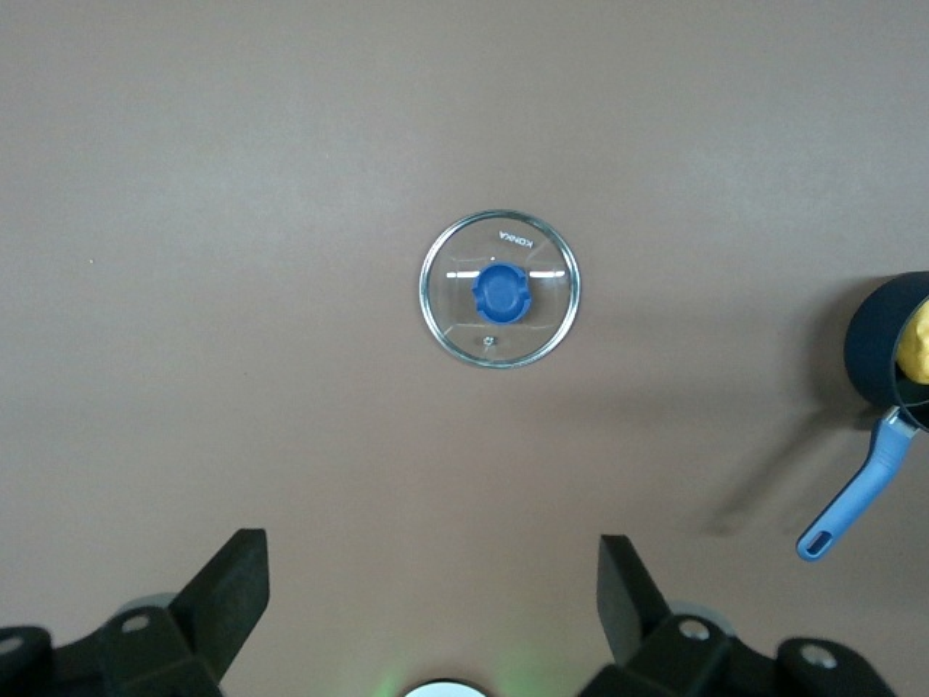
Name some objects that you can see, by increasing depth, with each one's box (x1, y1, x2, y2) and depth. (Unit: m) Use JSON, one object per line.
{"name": "glass pot lid", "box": [420, 211, 581, 367], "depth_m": 0.559}
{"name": "blue saucepan", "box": [797, 272, 929, 562], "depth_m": 0.569}

